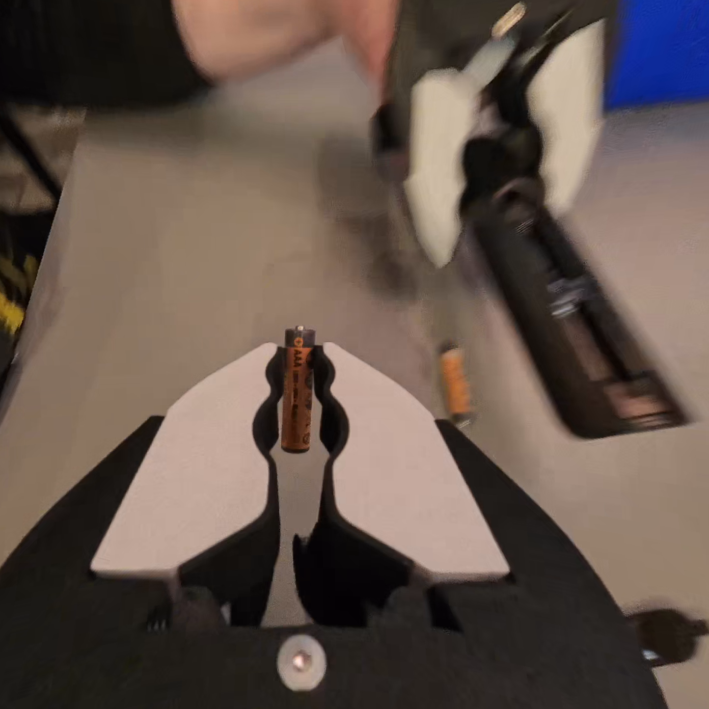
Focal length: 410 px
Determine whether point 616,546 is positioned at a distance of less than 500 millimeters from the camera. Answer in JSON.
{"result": true}
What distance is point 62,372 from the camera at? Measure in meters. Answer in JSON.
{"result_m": 0.231}
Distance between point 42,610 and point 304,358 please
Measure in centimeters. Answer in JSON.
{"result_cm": 9.6}
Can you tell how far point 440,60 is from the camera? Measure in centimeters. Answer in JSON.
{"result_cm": 20.2}
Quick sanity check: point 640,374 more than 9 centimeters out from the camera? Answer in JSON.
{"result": true}
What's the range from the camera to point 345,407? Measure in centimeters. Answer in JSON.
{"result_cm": 9.8}
